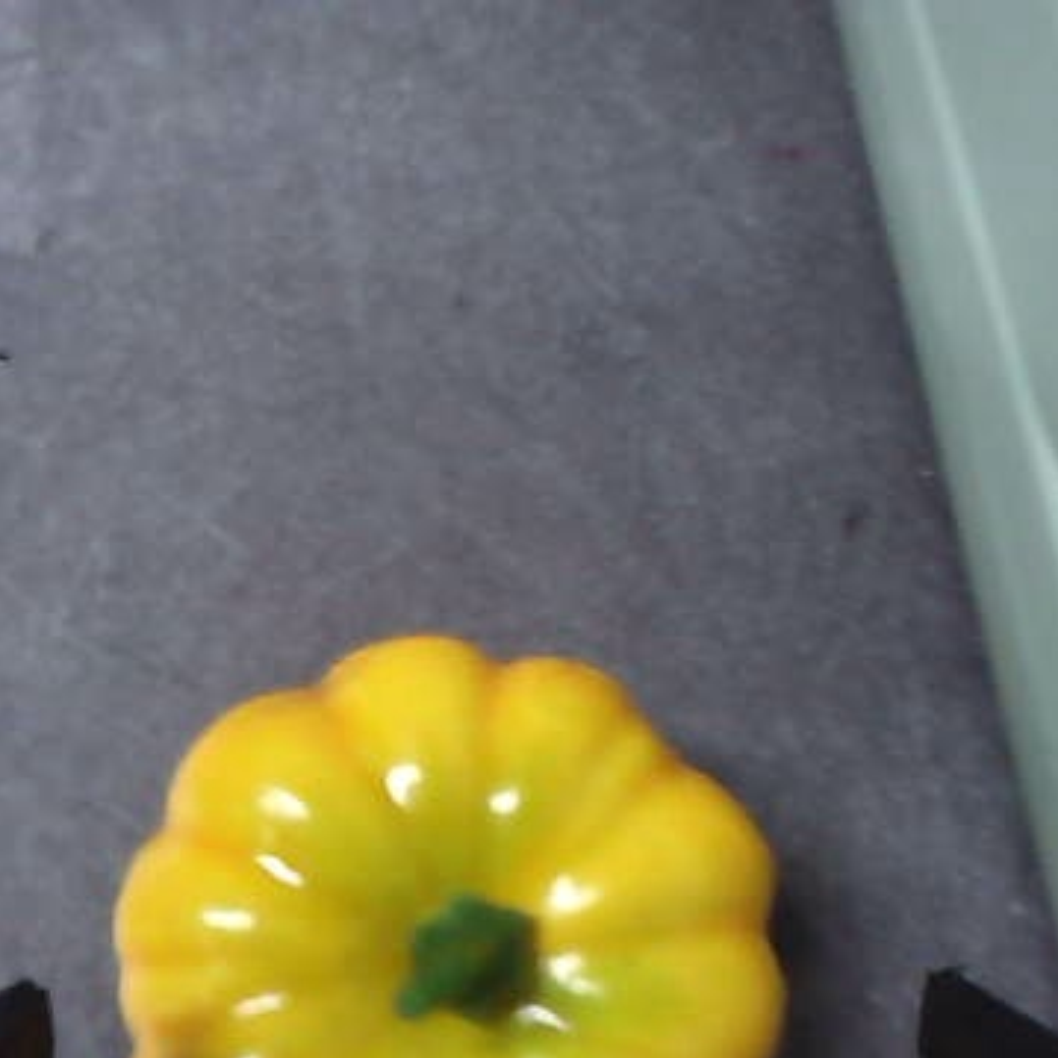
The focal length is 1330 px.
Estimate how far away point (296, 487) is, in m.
0.213
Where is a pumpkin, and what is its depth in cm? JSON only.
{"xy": [449, 971], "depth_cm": 13.3}
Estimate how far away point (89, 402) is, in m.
0.217
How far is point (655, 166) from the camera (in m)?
0.230
